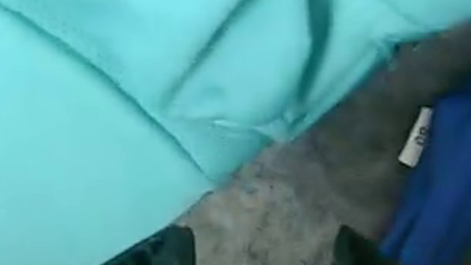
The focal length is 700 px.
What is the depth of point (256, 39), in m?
0.149
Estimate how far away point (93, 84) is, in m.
0.156
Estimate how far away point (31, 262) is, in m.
0.172
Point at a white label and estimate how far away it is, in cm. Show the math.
Location: (415, 143)
Edge pixels: (405, 165), (431, 109)
Size in pixels = √((431 − 405)² + (165 − 109)²) = 62 px
Physical size ≈ 1.5 cm
Depth = focal length × physical size / size in pixels = 700 × 1.5 / 62 = 16.9 cm
